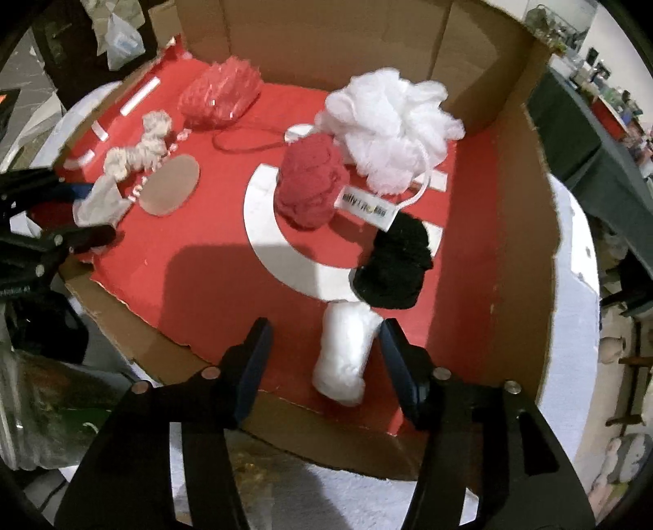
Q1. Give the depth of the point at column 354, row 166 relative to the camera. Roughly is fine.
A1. approximately 17 centimeters

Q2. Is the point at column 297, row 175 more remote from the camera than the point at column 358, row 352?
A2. yes

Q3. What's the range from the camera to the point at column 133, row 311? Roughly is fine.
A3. approximately 12 centimeters

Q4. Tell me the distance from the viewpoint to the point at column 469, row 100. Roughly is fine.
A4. approximately 16 centimeters

